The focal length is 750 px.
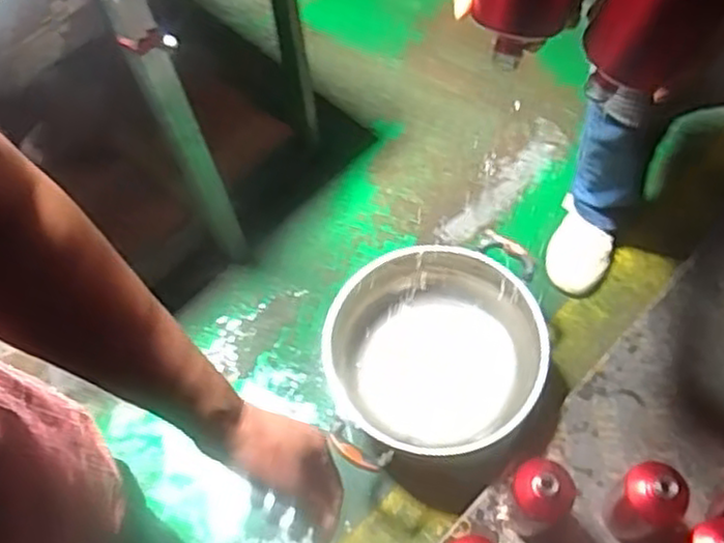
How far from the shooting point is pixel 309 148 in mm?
1522

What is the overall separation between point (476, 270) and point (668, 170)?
551 millimetres

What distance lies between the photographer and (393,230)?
1.492 metres

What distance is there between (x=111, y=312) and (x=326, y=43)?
1.307 metres

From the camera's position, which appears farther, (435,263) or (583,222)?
(583,222)

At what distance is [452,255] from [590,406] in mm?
324

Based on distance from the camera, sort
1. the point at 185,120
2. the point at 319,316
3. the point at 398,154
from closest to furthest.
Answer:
1. the point at 185,120
2. the point at 319,316
3. the point at 398,154

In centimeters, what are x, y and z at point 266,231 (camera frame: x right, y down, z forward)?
(-18.7, -7.8, 146.8)

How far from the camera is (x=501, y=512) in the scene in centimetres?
113.8

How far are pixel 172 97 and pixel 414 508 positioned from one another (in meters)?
0.743

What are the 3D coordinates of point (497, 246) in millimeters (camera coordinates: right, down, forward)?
(218, -41, 1199)

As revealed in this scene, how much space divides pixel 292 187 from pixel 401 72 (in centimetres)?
36.5

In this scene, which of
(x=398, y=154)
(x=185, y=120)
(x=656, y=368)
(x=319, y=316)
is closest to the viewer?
(x=185, y=120)

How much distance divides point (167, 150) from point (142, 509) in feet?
2.123

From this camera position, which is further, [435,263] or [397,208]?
[397,208]

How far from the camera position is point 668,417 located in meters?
1.165

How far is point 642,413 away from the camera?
3.827ft

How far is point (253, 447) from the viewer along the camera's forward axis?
508 millimetres

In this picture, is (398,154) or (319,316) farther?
(398,154)

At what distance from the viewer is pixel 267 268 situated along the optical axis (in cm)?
143.1

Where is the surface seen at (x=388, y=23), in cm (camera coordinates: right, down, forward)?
(6.1, -56.1, 168.8)

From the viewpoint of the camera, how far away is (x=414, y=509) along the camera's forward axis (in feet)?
4.011

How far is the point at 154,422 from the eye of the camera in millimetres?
1300
